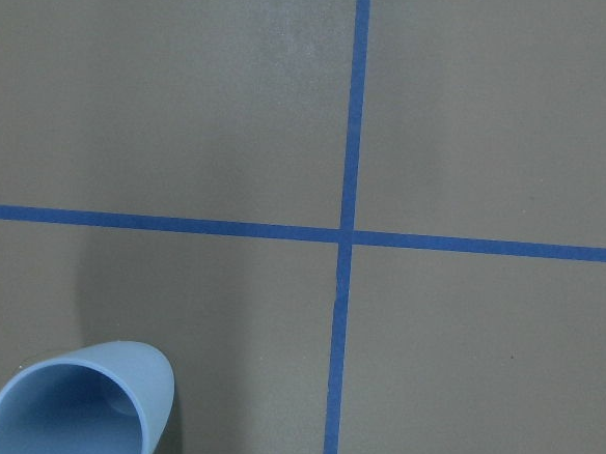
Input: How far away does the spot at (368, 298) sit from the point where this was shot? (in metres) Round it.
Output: 0.34
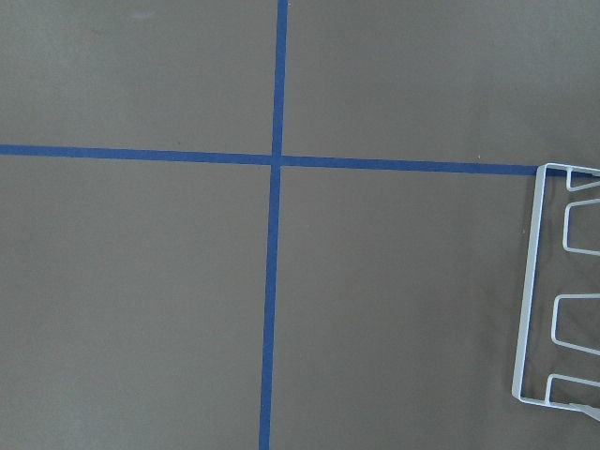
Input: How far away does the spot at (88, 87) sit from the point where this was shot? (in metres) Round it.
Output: 0.44
